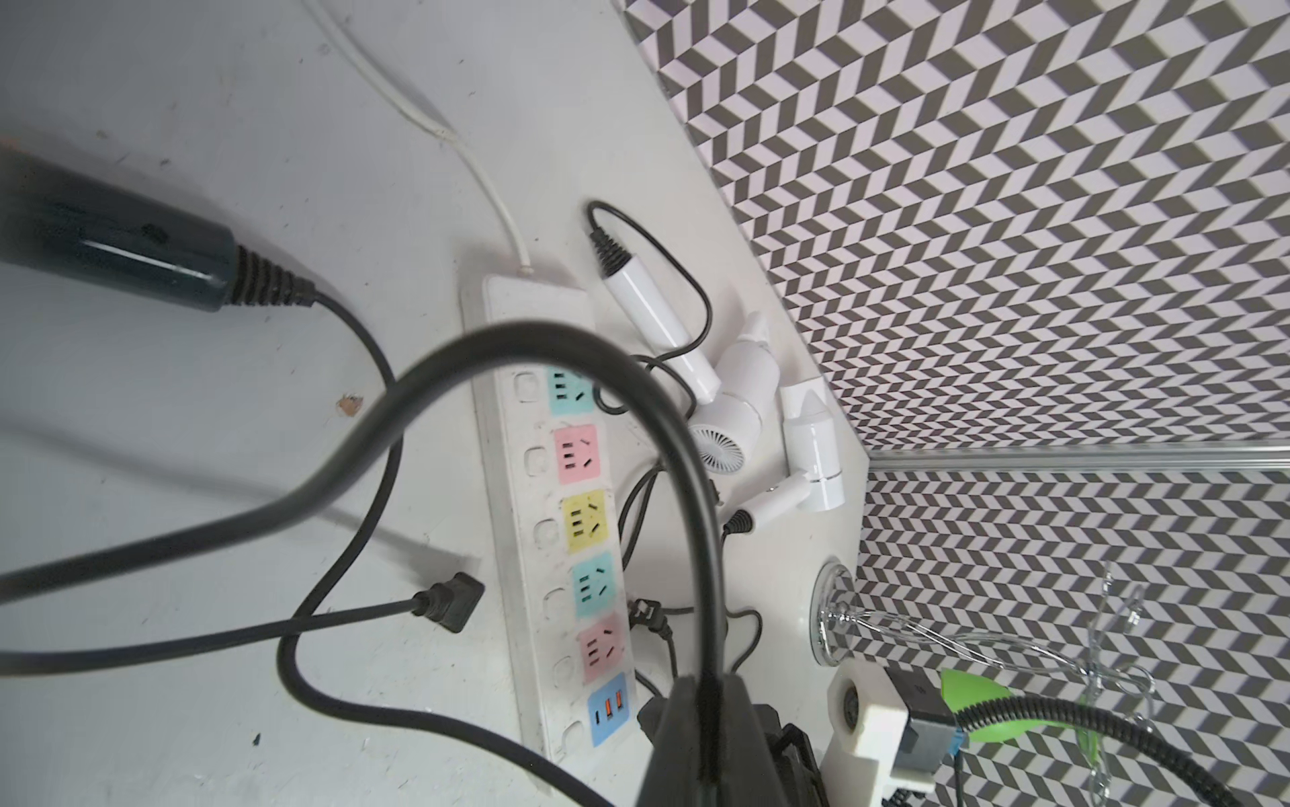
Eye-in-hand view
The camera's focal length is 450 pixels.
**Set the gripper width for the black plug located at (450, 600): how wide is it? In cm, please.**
2.6 cm

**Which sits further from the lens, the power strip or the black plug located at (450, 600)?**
the power strip

